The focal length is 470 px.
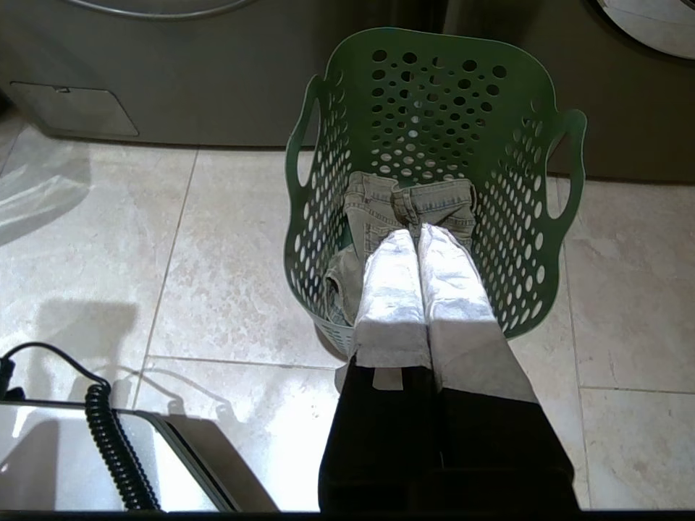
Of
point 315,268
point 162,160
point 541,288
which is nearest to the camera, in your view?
point 541,288

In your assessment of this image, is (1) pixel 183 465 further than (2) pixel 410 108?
No

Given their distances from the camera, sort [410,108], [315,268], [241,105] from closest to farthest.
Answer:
[315,268] < [410,108] < [241,105]

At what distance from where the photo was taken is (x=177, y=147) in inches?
34.01

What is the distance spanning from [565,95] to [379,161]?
0.966ft

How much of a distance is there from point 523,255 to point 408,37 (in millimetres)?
300

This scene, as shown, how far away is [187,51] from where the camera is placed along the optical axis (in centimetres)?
65.4

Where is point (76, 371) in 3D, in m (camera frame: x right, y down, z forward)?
(-0.400, 0.164, 0.710)

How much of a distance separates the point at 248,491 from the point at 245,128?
56.2cm

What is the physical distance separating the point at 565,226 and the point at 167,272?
60.2 cm

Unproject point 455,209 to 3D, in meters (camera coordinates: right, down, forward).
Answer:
(0.165, -0.079, 0.706)

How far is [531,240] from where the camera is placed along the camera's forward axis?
0.504 m

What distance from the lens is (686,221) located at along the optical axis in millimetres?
791

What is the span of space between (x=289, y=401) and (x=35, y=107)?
62.6cm

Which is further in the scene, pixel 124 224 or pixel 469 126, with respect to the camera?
pixel 124 224

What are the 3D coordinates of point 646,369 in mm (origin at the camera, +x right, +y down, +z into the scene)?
(465, 170, 693)

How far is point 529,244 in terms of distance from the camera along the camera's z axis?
50.8cm

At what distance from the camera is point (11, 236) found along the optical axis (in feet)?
2.608

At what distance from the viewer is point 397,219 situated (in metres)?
0.743

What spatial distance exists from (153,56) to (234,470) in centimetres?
58.3

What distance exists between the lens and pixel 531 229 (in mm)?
510

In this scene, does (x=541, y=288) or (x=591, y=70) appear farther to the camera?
(x=591, y=70)

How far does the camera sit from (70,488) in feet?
1.402
